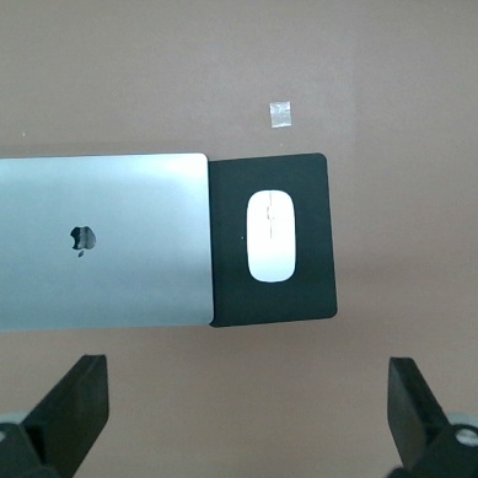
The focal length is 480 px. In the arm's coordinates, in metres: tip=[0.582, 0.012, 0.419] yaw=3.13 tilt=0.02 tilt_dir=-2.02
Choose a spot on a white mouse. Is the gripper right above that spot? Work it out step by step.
White mouse: at (270, 208)
Going straight down, the gripper lands at: (268, 214)
Offset right in the image ~ 0.002 m
Offset up in the image ~ 0.008 m
Image right, in the arm's axes = (cos(yaw), sin(yaw)) = (cos(3.13), sin(3.13)) = (-1.000, 0.012)
Image up, in the arm's axes = (-sin(yaw), cos(yaw)) = (-0.012, -1.000)
Move = offset right * image right + offset up * image up = 0.002 * (-1.000, 0.012) + 0.008 * (-0.012, -1.000) = (-0.002, -0.008) m
Goal = tip + move = (0.582, 0.012) + (-0.002, -0.008) = (0.580, 0.004) m
Distance to move = sqrt((-0.002)**2 + (-0.008)**2) = 0.008 m
Lined up (within 0.02 m)? 0.008 < 0.02, so yes
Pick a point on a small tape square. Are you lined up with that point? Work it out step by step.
Small tape square: at (282, 108)
Going straight down, the gripper lands at: (268, 214)
Offset right in the image ~ 0.019 m
Offset up in the image ~ 0.129 m
Image right, in the arm's axes = (cos(yaw), sin(yaw)) = (cos(3.13), sin(3.13)) = (-1.000, 0.012)
Image up, in the arm's axes = (-sin(yaw), cos(yaw)) = (-0.012, -1.000)
Move = offset right * image right + offset up * image up = 0.019 * (-1.000, 0.012) + 0.129 * (-0.012, -1.000) = (-0.021, -0.129) m
Goal = tip + move = (0.582, 0.012) + (-0.021, -0.129) = (0.561, -0.117) m
Distance to move = sqrt((-0.021)**2 + (-0.129)**2) = 0.131 m
Lined up (within 0.02 m)? 0.131 >= 0.02, so no
